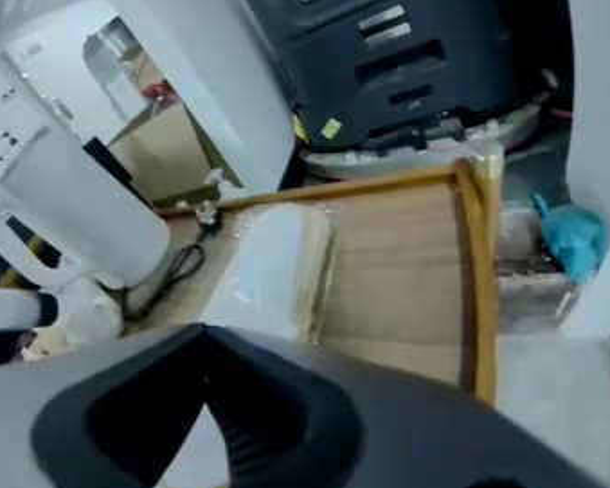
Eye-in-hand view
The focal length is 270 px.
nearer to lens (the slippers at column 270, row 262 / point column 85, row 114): The slippers at column 270, row 262
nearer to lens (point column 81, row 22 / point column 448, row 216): Point column 448, row 216
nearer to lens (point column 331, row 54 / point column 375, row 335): Point column 375, row 335
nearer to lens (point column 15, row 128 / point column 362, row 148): Point column 362, row 148
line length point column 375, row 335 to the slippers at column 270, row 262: 108 mm
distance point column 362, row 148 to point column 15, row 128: 3215 mm
